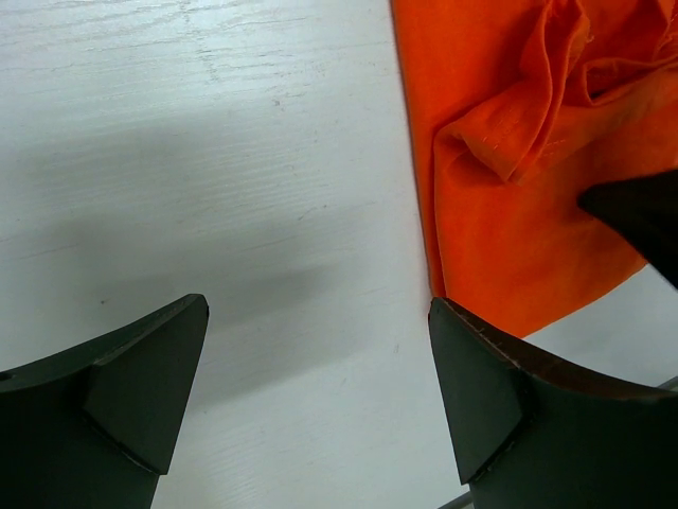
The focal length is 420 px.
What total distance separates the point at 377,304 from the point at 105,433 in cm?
17.6

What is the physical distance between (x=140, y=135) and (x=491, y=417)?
15.3 centimetres

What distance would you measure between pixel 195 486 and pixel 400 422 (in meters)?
0.143

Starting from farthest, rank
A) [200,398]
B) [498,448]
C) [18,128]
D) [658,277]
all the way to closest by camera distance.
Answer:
1. [658,277]
2. [200,398]
3. [18,128]
4. [498,448]

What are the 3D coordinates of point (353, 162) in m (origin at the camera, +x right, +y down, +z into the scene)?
(0.011, -0.046, 0.201)

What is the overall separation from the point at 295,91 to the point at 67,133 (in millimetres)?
89

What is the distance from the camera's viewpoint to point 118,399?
0.295 ft

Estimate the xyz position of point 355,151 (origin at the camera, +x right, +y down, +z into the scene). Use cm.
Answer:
(1.2, -5.1, 19.9)

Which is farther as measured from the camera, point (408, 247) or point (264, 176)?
point (408, 247)

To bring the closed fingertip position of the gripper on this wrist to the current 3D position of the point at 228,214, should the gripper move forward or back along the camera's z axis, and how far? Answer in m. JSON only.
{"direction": "forward", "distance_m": 0.038}

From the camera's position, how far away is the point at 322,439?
0.273 meters

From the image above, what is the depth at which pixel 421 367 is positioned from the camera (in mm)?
284

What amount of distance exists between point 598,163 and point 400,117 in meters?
0.146

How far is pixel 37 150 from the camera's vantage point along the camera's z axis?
0.149 m

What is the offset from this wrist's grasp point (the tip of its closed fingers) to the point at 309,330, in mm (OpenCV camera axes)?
(-6, 23, 83)

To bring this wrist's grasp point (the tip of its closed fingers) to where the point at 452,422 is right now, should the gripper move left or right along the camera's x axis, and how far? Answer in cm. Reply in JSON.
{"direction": "right", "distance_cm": 4.1}

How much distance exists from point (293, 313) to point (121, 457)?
0.135m

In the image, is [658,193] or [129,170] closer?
[129,170]

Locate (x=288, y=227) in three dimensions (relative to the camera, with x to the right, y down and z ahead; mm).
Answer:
(-20, -15, 201)

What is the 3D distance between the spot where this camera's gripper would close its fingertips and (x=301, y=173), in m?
0.071

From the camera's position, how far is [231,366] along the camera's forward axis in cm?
22.1

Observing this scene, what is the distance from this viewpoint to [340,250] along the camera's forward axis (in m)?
0.218

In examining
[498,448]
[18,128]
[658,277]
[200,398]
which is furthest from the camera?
[658,277]

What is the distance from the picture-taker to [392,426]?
0.298 metres

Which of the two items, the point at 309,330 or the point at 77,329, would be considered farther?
the point at 309,330

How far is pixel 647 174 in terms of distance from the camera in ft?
0.862

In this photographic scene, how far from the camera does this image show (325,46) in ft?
0.571
